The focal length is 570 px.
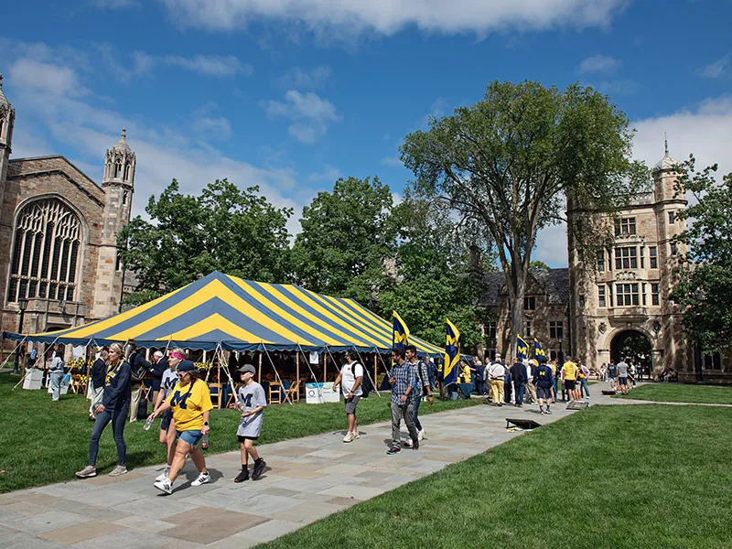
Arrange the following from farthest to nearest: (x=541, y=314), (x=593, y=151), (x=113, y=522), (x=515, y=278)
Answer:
(x=541, y=314), (x=515, y=278), (x=593, y=151), (x=113, y=522)

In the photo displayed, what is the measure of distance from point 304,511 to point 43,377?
52.9ft

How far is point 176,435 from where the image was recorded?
256 inches

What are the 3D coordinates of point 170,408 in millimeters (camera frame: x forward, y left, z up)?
(6660, 2293, -1574)

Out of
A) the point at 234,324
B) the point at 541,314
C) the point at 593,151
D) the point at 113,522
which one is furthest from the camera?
the point at 541,314

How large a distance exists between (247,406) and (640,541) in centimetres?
429

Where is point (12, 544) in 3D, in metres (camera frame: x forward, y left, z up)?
(4.35, 2.71, -2.07)

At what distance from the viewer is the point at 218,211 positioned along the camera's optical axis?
3055cm

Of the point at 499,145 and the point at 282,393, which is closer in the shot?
the point at 282,393

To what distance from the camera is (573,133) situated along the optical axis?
25.3m

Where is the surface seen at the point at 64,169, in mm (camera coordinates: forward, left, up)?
(33500, 17803, 6186)

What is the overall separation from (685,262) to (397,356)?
3459 cm

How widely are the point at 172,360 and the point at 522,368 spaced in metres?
12.2

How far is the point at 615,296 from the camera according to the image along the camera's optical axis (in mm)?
40188

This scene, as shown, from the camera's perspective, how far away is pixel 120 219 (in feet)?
117

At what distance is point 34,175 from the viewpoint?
32000 mm

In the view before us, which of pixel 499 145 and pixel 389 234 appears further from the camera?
pixel 389 234

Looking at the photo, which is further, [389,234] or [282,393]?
[389,234]

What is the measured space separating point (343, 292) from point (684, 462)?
2549cm

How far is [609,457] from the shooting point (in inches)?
314

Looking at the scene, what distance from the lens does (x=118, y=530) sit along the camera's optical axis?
4781 millimetres

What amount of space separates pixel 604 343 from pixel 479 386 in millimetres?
22503

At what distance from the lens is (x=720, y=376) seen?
37.4 meters
